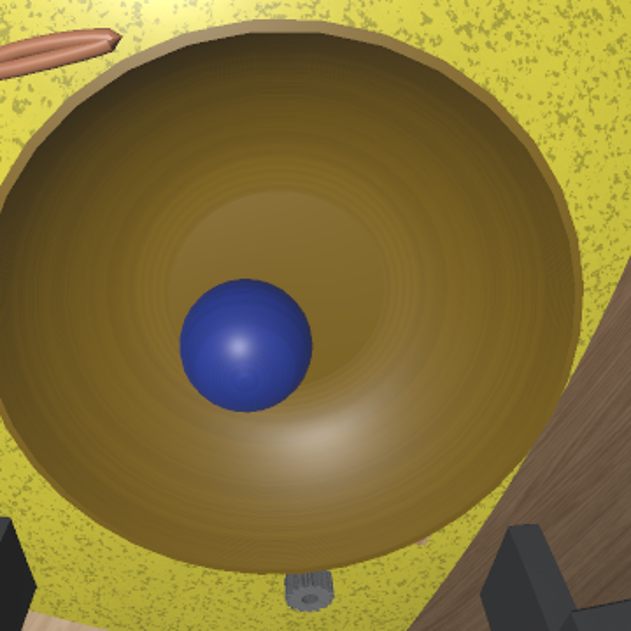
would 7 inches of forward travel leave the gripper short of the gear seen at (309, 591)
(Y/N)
N
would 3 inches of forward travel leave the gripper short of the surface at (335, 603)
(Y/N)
Y
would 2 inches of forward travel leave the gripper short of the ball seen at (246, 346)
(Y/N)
Y
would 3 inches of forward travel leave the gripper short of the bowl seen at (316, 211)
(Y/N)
Y
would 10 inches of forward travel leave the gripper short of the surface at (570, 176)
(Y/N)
N
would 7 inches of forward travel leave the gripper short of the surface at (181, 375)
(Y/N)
N
